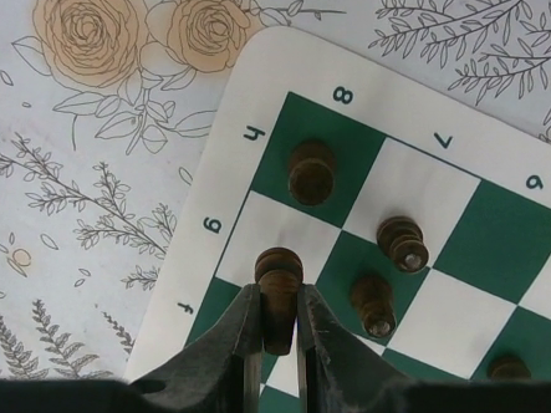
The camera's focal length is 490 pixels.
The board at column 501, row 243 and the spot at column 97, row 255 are 6 inches apart.
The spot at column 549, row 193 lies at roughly 7 inches from the camera.
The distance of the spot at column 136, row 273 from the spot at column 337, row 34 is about 5 inches.
